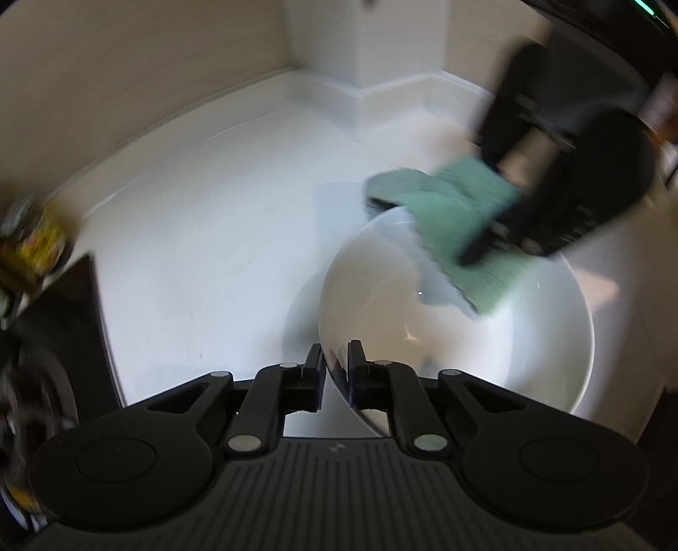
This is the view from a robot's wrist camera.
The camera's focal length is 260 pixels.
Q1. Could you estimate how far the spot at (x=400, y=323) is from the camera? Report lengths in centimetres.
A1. 17.0

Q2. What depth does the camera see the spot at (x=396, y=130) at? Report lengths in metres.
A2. 0.314

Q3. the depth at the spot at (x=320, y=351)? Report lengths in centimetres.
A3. 12.2

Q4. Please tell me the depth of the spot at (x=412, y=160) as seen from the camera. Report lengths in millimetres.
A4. 271

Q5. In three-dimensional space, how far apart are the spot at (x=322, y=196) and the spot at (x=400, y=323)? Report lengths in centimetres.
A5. 14.2

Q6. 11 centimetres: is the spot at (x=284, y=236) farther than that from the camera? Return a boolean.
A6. true

